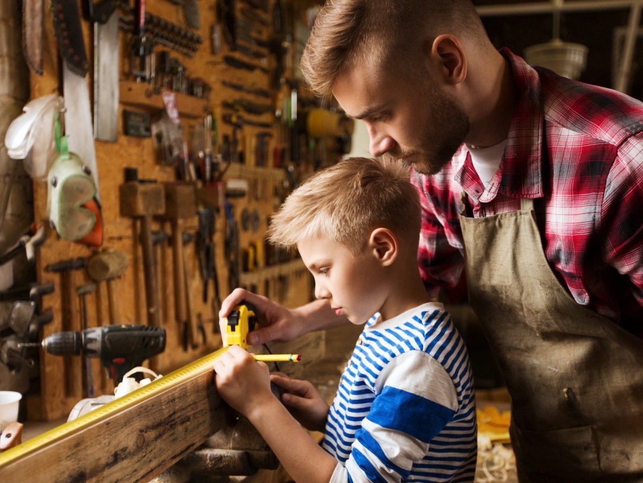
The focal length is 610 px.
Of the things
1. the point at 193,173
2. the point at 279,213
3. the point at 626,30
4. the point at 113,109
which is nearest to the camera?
the point at 279,213

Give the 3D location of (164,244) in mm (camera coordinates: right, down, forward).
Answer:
(-870, 19, 3430)

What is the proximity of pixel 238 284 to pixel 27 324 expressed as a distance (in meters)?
1.94

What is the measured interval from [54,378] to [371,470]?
6.01ft

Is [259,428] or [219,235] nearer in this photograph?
[259,428]

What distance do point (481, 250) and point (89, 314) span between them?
2.01 m

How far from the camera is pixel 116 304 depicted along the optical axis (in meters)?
2.93

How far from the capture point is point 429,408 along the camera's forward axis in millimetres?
1207

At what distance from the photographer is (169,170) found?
349 centimetres

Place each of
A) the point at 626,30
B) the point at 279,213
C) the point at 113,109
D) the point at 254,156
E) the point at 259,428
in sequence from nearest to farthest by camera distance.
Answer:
the point at 259,428
the point at 279,213
the point at 113,109
the point at 254,156
the point at 626,30

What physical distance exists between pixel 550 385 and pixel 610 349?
0.54 ft

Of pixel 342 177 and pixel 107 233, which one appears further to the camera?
pixel 107 233

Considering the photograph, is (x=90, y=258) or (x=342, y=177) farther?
(x=90, y=258)

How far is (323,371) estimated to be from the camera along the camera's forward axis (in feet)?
9.41

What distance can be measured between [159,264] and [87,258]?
2.01ft

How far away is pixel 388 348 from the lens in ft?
4.34

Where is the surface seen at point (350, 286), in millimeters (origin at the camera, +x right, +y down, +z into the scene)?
(65, 100, 1352)

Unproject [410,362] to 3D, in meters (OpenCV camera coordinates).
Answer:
(0.18, 0.25, 1.25)

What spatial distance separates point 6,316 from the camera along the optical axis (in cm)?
242

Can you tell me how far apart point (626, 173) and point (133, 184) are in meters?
2.43

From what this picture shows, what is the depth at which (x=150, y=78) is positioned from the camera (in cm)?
318

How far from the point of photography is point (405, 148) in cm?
126

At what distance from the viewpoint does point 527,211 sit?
1.31 meters
